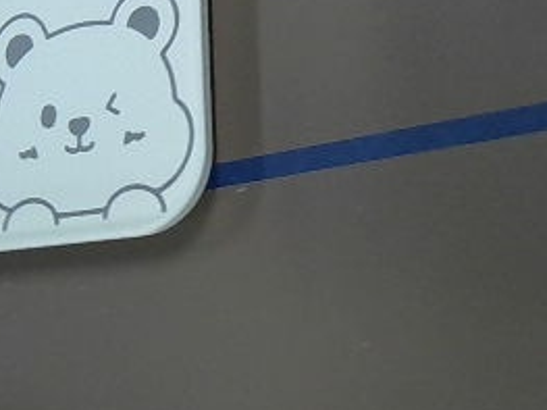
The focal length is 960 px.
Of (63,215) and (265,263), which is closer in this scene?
(265,263)

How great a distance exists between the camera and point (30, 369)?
423 millimetres

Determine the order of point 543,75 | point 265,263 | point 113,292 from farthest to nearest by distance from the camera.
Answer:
1. point 113,292
2. point 265,263
3. point 543,75

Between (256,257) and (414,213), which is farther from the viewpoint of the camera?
(256,257)

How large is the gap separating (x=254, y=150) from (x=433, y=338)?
10.3cm

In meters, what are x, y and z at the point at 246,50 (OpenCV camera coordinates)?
(-0.011, -0.063, 0.389)

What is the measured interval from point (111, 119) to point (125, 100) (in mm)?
11

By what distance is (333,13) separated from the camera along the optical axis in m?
0.373

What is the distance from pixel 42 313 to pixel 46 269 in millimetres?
19

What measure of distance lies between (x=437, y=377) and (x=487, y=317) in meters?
0.028

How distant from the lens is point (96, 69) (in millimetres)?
422

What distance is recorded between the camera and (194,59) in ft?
1.297

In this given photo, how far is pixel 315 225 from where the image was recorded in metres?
0.366

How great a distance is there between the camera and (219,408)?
1.230 ft

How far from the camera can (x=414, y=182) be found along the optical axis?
0.349 m

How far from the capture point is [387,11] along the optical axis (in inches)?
14.29

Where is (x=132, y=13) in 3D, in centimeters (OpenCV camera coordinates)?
(-6.1, -8.3, 41.5)

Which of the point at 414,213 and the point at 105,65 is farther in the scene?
the point at 105,65

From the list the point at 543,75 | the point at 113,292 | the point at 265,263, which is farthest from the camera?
the point at 113,292

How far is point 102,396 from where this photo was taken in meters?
0.402

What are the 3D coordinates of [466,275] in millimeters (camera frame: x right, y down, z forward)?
(68, 25, 336)

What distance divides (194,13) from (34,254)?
0.423 feet

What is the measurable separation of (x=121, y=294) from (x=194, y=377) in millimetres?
50
